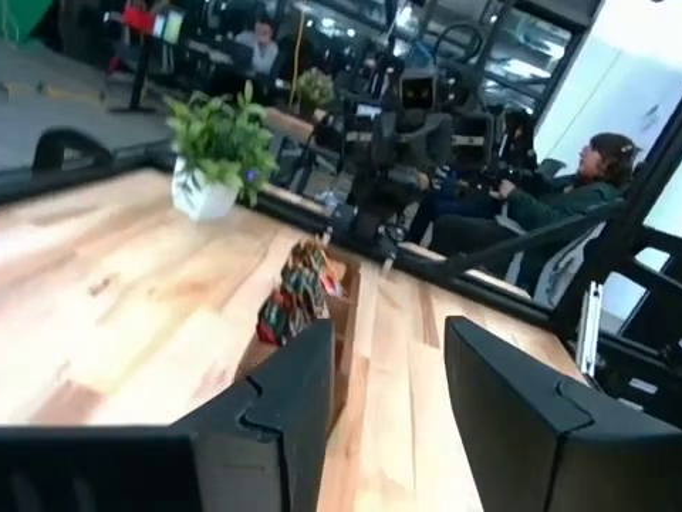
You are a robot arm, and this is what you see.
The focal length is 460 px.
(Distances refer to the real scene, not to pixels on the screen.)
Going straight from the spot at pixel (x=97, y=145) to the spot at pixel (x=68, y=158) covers 4.1 cm.
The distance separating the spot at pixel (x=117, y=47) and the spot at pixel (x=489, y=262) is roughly 452.6 cm.
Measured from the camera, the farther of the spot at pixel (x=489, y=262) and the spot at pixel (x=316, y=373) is the spot at pixel (x=489, y=262).
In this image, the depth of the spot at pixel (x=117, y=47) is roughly 419.6 cm.
